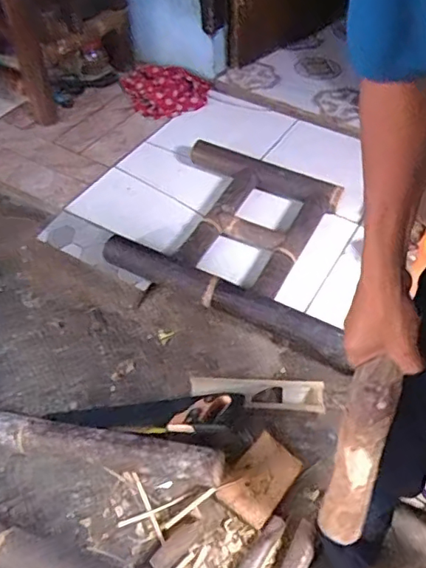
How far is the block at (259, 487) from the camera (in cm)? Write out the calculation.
Endpoints: (285, 447), (232, 513)
Actual size: about 17.8 cm
Size in the image = sqrt((285 - 232)^2 + (513 - 447)^2) = 85 px
Focal length: about 530 px
Depth = focal length * actual size / size in the image = 530 * 17.8 / 85 = 111.0 cm
